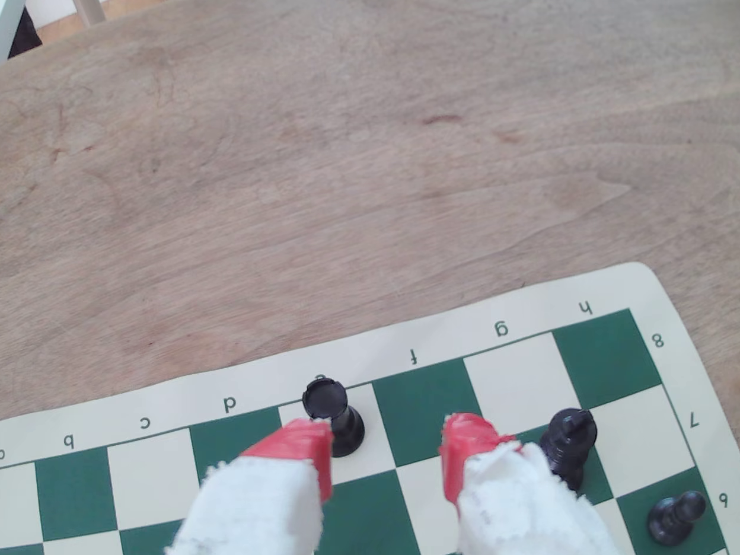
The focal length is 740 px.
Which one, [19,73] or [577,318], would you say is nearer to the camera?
[577,318]

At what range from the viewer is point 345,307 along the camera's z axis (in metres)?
0.308

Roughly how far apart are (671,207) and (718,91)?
0.344ft

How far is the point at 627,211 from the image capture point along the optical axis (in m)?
0.324

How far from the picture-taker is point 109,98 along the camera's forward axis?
1.307 feet

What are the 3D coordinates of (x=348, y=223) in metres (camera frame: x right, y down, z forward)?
(-0.010, -0.025, 0.332)

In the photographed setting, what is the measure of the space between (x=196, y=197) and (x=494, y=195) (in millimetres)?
143

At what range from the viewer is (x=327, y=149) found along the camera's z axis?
1.175ft

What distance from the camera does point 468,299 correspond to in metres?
0.305

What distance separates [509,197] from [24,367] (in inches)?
9.46

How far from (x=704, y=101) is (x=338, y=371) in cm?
25.4

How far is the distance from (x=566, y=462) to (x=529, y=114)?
20.1cm

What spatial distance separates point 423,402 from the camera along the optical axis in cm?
28.0

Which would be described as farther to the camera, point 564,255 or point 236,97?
point 236,97

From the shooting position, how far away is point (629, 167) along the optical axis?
34.0 cm

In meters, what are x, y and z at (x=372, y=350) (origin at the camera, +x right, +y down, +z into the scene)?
(0.001, 0.029, 0.294)

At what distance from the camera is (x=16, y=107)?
0.408 meters

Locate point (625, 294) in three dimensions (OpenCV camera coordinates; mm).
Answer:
(109, 7, 298)

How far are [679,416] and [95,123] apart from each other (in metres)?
0.339

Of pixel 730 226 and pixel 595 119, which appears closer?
pixel 730 226

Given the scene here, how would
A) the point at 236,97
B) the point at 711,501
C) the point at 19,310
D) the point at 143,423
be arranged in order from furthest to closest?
the point at 236,97 > the point at 19,310 > the point at 143,423 > the point at 711,501

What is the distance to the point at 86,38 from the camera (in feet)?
1.440

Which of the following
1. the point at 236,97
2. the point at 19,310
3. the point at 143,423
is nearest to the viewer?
the point at 143,423
